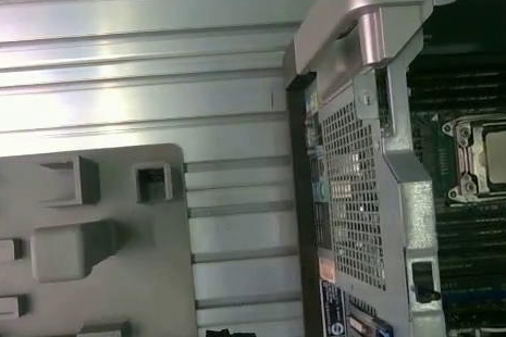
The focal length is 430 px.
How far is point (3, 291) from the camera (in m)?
0.361
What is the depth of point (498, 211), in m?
0.361
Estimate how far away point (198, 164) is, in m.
0.378
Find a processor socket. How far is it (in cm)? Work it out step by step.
Position in the image: (504, 150)
Edge pixels: (497, 114), (504, 197)
Size in pixels = √((504 - 497)² + (197 - 114)²) = 83 px
Physical size ≈ 7.0 cm
Depth = focal length × physical size / size in pixels = 430 × 7.0 / 83 = 36.3 cm
